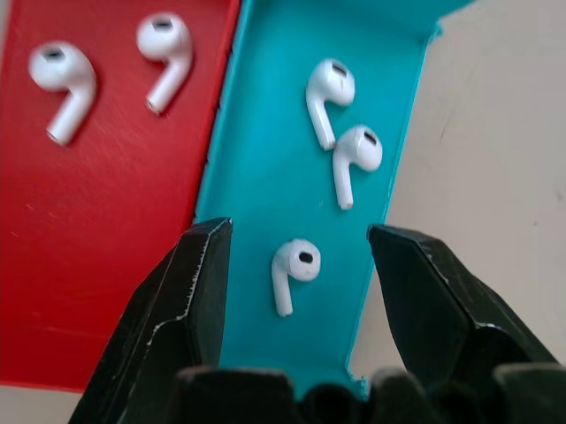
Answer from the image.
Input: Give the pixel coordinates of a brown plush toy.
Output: not visible
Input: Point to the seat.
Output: seat not found
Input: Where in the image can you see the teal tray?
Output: (x=264, y=132)
